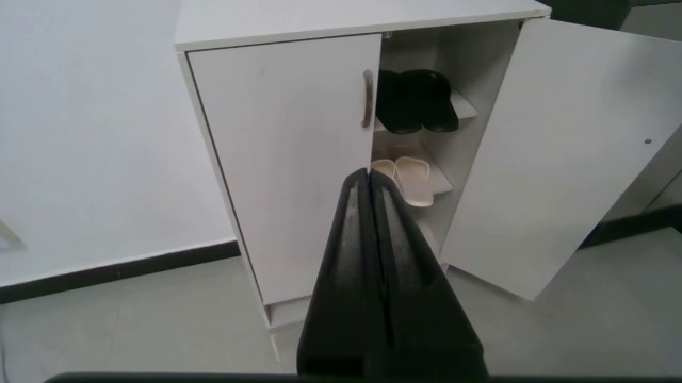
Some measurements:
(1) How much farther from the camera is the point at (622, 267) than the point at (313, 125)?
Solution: ~0.580 m
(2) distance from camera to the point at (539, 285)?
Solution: ~0.777 m
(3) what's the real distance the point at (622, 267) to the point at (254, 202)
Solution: ~1.147 m
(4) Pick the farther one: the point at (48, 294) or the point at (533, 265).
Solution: the point at (48, 294)
